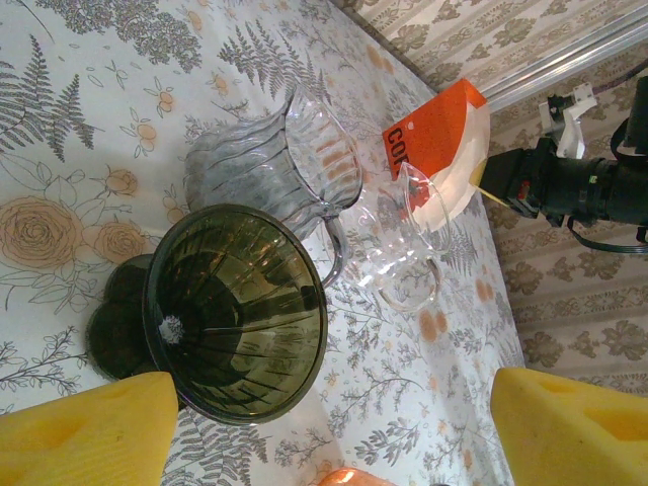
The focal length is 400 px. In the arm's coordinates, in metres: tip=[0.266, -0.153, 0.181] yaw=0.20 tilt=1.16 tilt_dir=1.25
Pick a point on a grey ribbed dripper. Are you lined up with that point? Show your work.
Grey ribbed dripper: pixel (268, 167)
Where the gripper would land if lowered vertically: (81, 419)
Gap right in the picture ≈ 0.043 m
Gap up in the picture ≈ 0.136 m
Picture right, in the arm's axes = (cos(yaw), sin(yaw)) = (cos(0.20), sin(0.20)) = (0.980, 0.199)
Picture up, in the arm's axes = (-sin(yaw), cos(yaw)) = (-0.199, 0.980)
Move = gap right × picture right + gap up × picture up = 0.043 × (0.980, 0.199) + 0.136 × (-0.199, 0.980) = (0.015, 0.142) m
New position = tip + move = (0.266, -0.153) + (0.015, 0.142) = (0.281, -0.011) m
Distance to move = √(0.015² + 0.142²) = 0.143 m
Lined up (within 0.02 m)? 0.143 ≥ 0.02, so no
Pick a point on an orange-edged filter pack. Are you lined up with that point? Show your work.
Orange-edged filter pack: pixel (430, 127)
Where the gripper would land if lowered vertically: (81, 419)
Gap right in the picture ≈ 0.283 m
Gap up in the picture ≈ 0.334 m
Picture right, in the arm's axes = (cos(yaw), sin(yaw)) = (cos(0.20), sin(0.20)) = (0.980, 0.199)
Picture up, in the arm's axes = (-sin(yaw), cos(yaw)) = (-0.199, 0.980)
Move = gap right × picture right + gap up × picture up = 0.283 × (0.980, 0.199) + 0.334 × (-0.199, 0.980) = (0.211, 0.384) m
New position = tip + move = (0.266, -0.153) + (0.211, 0.384) = (0.477, 0.231) m
Distance to move = √(0.211² + 0.384²) = 0.438 m
Lined up (within 0.02 m)? 0.438 ≥ 0.02, so no
